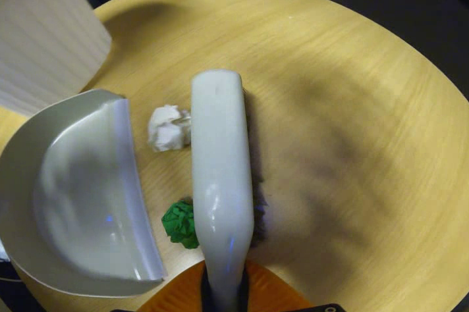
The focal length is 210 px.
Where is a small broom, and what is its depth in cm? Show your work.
Location: (220, 157)
Edges: (195, 229), (253, 226)
Size in pixels = √((253 − 195)² + (229 − 226)²) = 58 px
Actual size ≈ 3.0 cm
Distance = focal length × actual size / size in pixels = 210 × 3.0 / 58 = 10.9 cm
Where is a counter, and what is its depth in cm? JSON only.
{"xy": [373, 144], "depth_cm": 14.7}
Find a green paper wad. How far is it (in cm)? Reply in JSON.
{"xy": [180, 224], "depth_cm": 14.9}
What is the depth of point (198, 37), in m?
0.18
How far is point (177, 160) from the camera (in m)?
0.17
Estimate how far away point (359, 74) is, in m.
0.15
